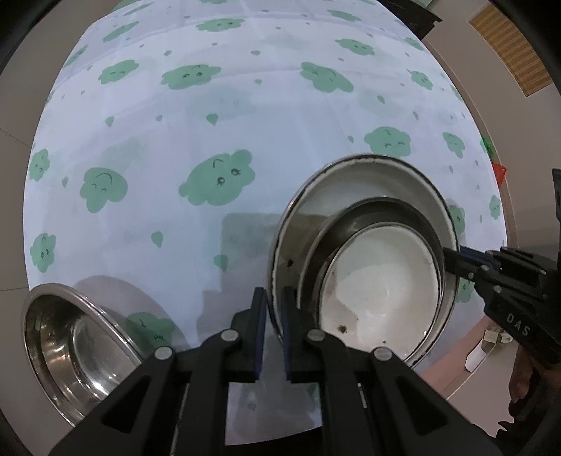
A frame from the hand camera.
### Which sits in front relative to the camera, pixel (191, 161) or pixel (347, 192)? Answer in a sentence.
Checking pixel (191, 161) against pixel (347, 192), the one with less depth is pixel (347, 192).

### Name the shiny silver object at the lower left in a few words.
A metal bowl

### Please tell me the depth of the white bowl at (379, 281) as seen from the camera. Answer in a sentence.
The range from the camera to the white bowl at (379, 281) is 15.8 centimeters.

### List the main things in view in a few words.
Metal bowl, stacked bowls, patterned cloth, black grippers

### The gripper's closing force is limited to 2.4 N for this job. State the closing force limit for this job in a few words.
2.4 N

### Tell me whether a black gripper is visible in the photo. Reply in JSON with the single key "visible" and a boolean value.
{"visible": true}

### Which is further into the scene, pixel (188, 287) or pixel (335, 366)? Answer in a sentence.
In terms of distance to the camera, between pixel (188, 287) and pixel (335, 366) the larger belongs to pixel (188, 287).

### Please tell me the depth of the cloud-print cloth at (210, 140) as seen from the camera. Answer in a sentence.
From where the picture was taken, the cloud-print cloth at (210, 140) is about 17.2 centimeters away.

